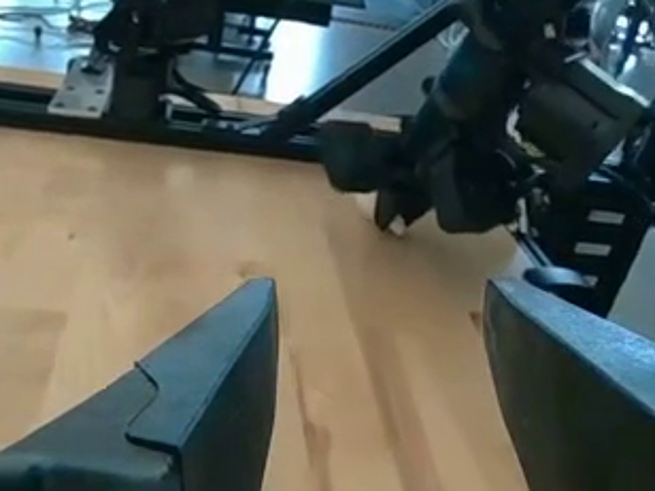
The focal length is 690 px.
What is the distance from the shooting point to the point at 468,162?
20.04 inches

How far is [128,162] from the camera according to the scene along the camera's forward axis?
2.095ft

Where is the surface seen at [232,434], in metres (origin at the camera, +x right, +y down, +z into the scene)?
(-0.011, 0.021, 0.078)

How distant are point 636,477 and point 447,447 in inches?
13.64

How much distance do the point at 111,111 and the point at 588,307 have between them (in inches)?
18.93

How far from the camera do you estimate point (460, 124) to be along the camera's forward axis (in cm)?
49.6

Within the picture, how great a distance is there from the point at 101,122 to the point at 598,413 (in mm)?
660

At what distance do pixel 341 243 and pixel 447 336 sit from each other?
0.435ft

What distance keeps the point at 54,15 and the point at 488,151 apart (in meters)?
3.812

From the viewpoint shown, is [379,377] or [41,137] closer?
[379,377]

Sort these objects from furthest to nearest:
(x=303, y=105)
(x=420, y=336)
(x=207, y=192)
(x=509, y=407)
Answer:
(x=303, y=105), (x=207, y=192), (x=420, y=336), (x=509, y=407)

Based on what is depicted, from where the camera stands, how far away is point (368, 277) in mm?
541

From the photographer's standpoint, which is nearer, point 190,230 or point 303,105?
point 190,230

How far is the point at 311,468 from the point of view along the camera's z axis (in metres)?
0.367

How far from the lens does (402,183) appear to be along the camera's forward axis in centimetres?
55.9

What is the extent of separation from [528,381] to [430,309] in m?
0.432

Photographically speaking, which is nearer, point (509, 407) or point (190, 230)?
point (509, 407)

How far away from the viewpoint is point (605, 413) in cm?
7.1

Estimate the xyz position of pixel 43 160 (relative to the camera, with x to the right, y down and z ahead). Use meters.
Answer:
(-0.255, -0.076, 0.609)

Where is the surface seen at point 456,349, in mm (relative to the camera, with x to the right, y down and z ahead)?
(88, 71, 481)

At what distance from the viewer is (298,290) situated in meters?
0.507

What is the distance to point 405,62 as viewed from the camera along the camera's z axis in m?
0.738

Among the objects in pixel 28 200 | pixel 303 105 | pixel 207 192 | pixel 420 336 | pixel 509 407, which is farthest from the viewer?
pixel 303 105
